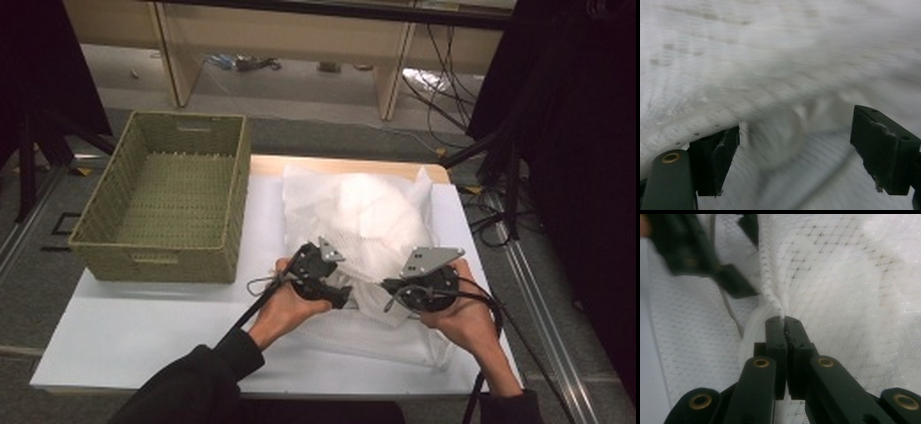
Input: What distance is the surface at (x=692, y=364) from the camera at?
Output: Around 18.1 cm.
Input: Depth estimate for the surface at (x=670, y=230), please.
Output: Around 11.2 cm.
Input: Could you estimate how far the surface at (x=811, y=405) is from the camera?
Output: Around 7.2 cm.
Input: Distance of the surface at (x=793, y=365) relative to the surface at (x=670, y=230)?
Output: Around 11.0 cm.
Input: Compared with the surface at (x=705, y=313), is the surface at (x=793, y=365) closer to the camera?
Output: Yes.
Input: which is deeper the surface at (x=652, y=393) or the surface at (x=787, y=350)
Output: The surface at (x=652, y=393).
